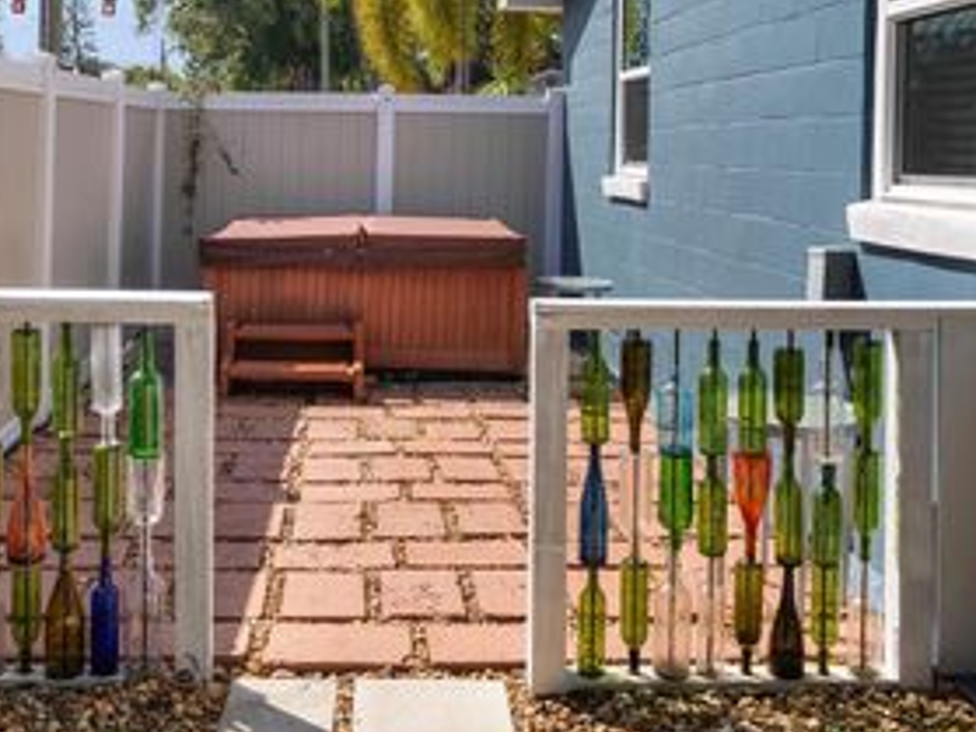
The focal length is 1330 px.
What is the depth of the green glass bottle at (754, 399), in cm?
303.3
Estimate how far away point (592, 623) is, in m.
3.016
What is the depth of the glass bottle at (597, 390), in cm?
300.8
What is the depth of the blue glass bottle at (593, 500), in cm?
302.9
